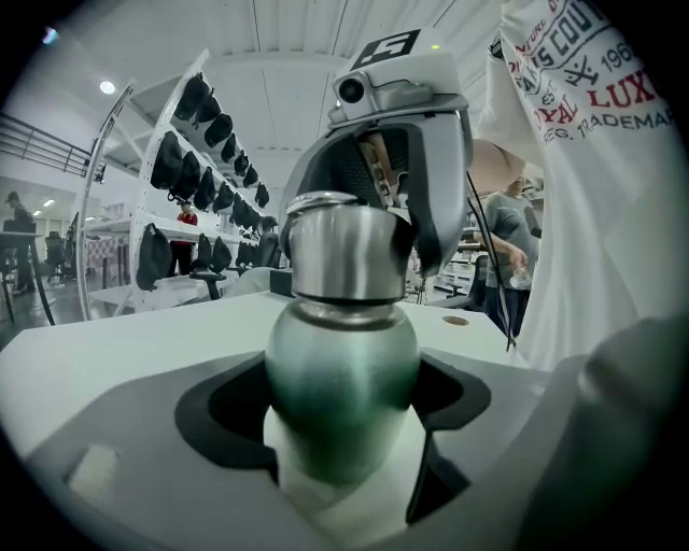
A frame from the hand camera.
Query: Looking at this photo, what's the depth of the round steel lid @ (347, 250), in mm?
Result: 60mm
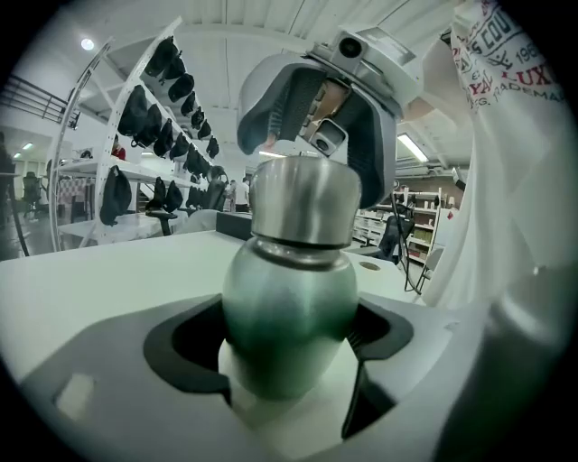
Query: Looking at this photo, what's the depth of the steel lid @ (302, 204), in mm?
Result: 58mm
